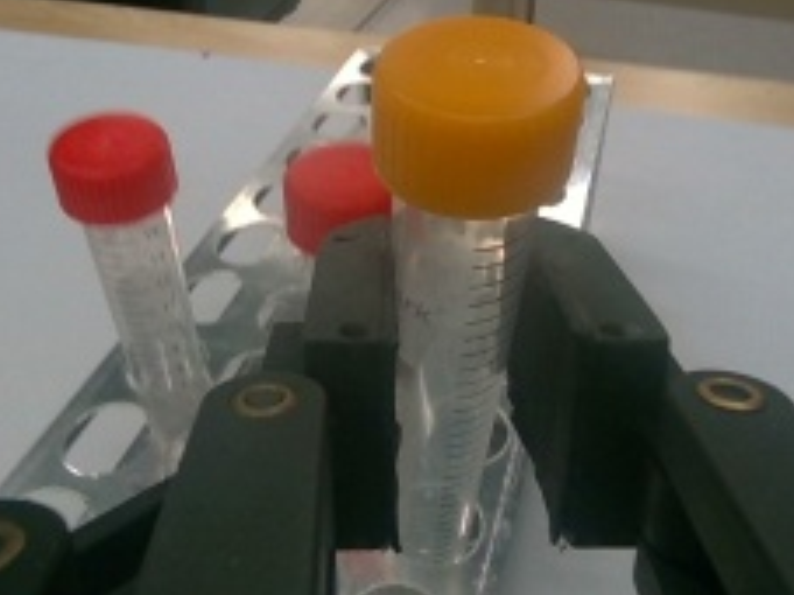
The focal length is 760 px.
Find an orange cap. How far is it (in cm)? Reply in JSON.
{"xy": [477, 75], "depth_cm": 6.3}
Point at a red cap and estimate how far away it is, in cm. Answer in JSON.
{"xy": [113, 166], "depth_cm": 13.0}
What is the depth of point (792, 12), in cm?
139.6
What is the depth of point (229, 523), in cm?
5.8
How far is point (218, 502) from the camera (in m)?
0.060
